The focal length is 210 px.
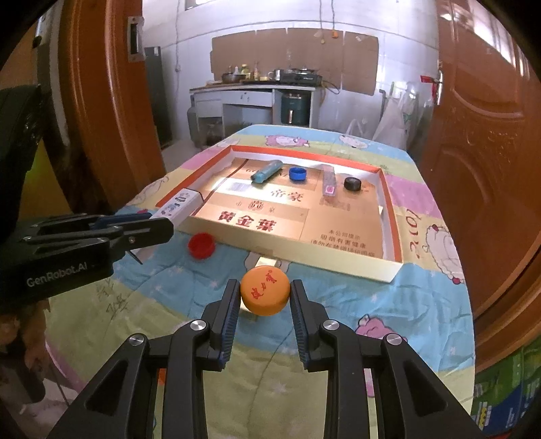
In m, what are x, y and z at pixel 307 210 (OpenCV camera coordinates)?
(0.054, -0.027, 0.275)

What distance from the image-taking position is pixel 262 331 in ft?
0.533

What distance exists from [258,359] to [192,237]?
0.503 ft

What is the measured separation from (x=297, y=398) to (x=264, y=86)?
5.924 ft

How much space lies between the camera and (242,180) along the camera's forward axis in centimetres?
33.8

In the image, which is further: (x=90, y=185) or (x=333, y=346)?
(x=90, y=185)

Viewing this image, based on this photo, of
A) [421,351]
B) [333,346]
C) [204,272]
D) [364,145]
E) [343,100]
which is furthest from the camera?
[343,100]

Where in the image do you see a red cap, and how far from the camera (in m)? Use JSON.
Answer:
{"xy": [201, 246], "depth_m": 0.227}

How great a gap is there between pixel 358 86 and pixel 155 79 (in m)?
2.386

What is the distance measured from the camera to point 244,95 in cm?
150.0

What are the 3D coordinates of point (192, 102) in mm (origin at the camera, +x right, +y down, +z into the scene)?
(-797, -1395, 1836)

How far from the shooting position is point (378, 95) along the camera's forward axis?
1456mm

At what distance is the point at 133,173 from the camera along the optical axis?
0.313 metres

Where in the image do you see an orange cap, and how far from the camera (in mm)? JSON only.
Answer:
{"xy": [265, 294], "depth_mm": 114}

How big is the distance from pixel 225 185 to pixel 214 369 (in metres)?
0.296

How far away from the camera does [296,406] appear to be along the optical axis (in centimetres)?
11.3

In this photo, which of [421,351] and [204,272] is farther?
[204,272]

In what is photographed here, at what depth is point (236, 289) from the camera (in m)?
0.111

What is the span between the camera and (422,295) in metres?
0.174
